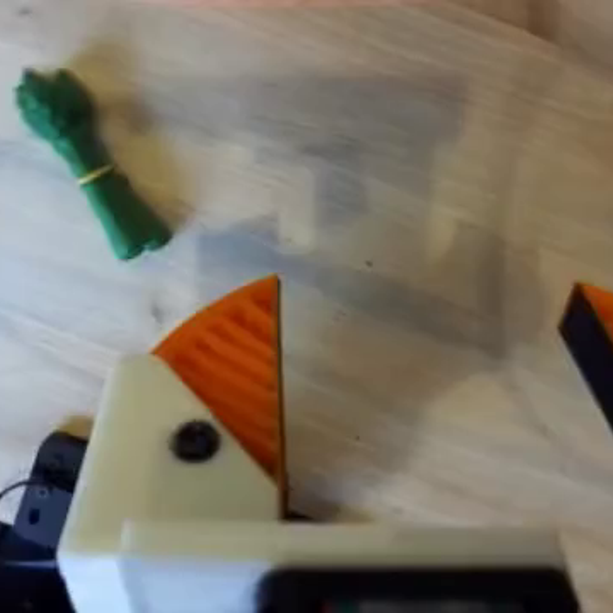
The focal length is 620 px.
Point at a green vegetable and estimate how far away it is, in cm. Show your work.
Position in the image: (91, 162)
Edges: (31, 68), (154, 250)
Apparent span = sqrt((154 - 31)^2 + (250 - 68)^2) = 220 px
Physical span ≈ 10.6 cm
Depth = focal length * physical span / apparent span = 620 * 10.6 / 220 = 29.9 cm
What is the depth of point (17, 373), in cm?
34.4
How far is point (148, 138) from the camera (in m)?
0.323
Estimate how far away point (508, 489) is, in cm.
35.7
